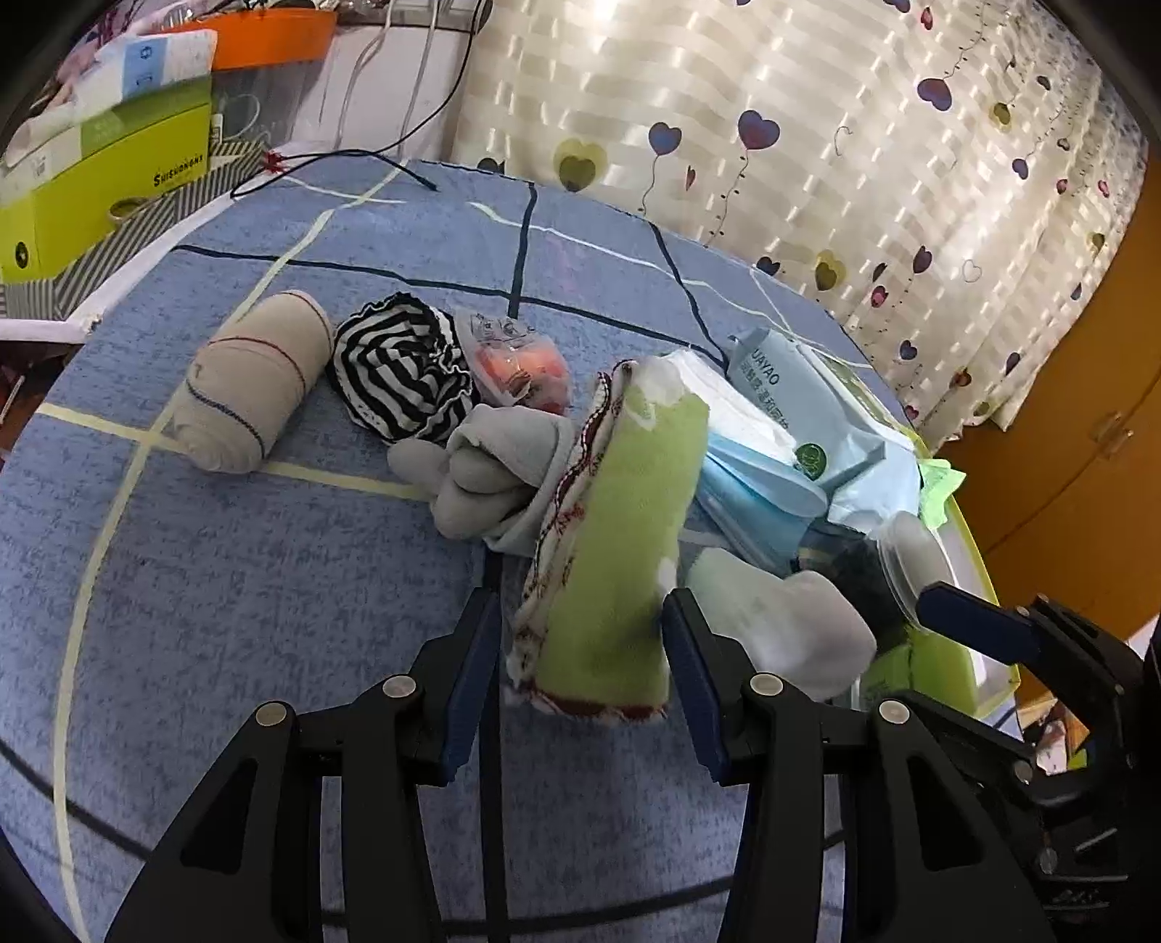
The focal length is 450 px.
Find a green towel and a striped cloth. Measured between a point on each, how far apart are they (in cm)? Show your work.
Green towel: pixel (610, 571), depth ≈ 11.6 cm
Striped cloth: pixel (400, 374), depth ≈ 17.6 cm
Difference in the image plane ≈ 11.0 cm
Depth difference = 17.6 - 11.6 = 6.0 cm
Distance = sqrt(difference in the image plane^2 + depth difference^2) = sqrt(11.0^2 + 6.0^2) = 12.5 cm
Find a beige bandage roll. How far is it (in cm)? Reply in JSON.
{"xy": [244, 384], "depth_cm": 12.3}
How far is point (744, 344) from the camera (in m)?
0.306
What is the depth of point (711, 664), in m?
0.084
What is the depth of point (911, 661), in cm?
15.6
